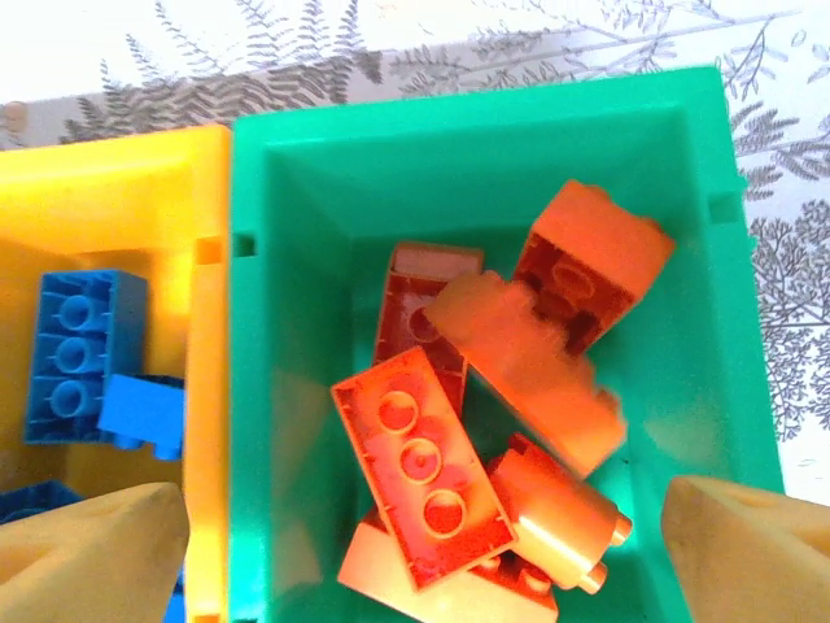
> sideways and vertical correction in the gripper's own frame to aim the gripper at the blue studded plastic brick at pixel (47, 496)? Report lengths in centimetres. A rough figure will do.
12 cm left and 5 cm down
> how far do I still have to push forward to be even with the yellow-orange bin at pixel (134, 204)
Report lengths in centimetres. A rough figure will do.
around 9 cm
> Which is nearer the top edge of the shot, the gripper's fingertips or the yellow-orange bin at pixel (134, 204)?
the yellow-orange bin at pixel (134, 204)
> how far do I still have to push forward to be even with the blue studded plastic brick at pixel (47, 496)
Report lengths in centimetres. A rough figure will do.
around 6 cm
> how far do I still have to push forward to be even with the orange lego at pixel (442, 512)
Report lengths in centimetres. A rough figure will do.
around 4 cm
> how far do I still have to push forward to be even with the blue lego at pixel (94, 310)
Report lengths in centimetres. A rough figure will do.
around 10 cm
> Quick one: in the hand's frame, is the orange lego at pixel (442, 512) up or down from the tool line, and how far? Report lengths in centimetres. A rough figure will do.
4 cm down
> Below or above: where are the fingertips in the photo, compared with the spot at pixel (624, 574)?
above
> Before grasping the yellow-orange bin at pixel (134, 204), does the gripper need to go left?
yes
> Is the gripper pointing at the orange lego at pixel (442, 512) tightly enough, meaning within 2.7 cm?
no
